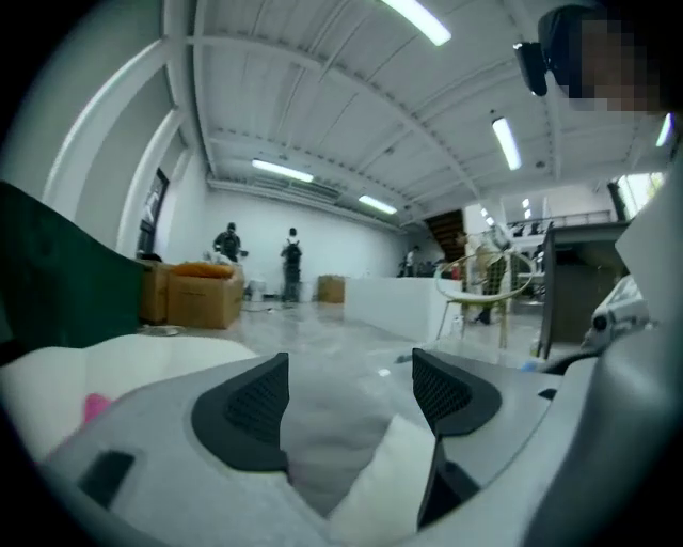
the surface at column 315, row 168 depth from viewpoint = 10 feet
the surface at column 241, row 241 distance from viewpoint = 11 feet
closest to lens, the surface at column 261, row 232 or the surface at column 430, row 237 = the surface at column 261, row 232
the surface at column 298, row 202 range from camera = 12 feet
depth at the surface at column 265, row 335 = 4 feet
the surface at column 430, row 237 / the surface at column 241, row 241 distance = 19 feet
